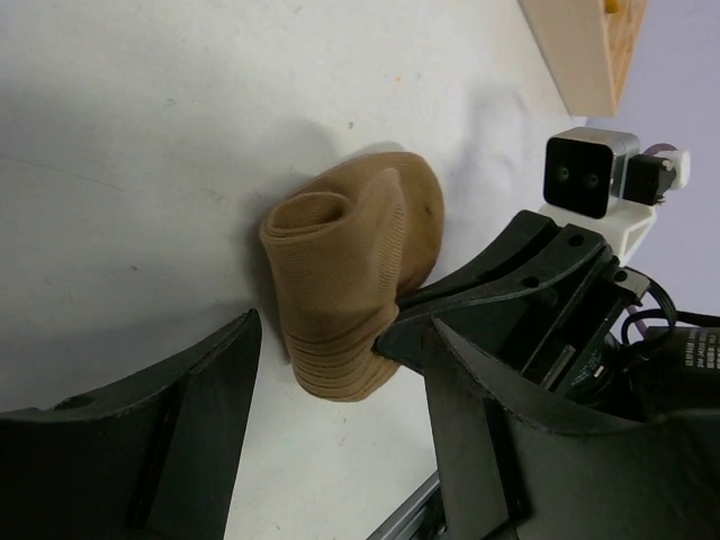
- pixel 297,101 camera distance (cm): 16.4
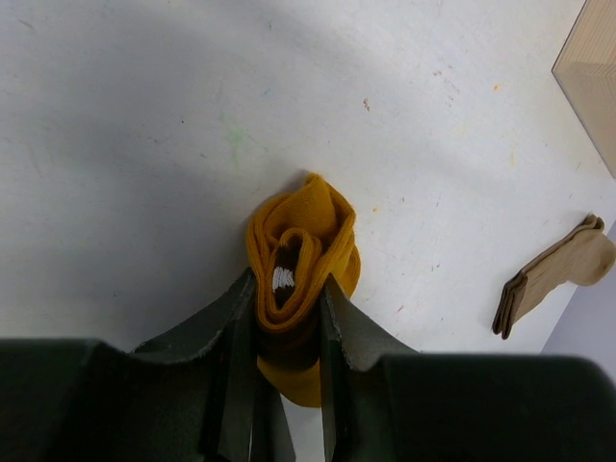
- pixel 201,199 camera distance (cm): 13.4
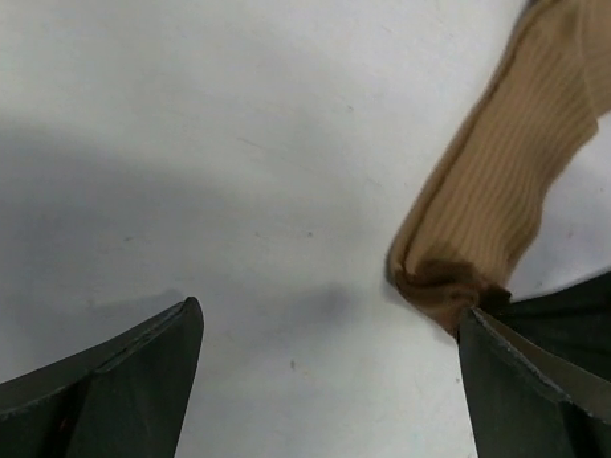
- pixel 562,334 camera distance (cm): 19.8
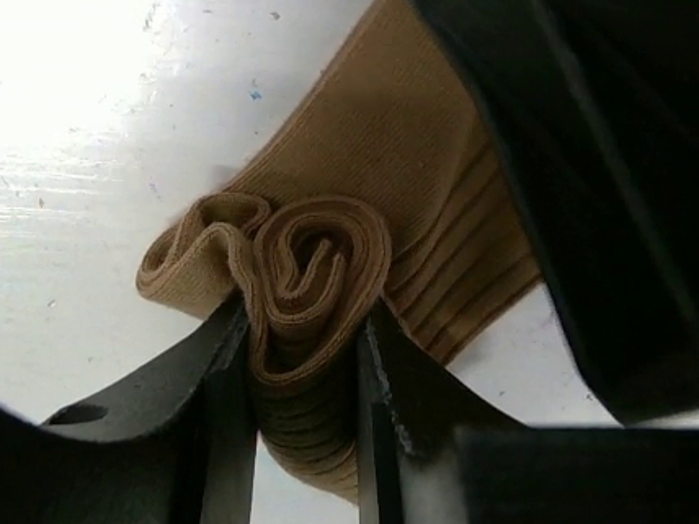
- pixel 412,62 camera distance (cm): 12.2
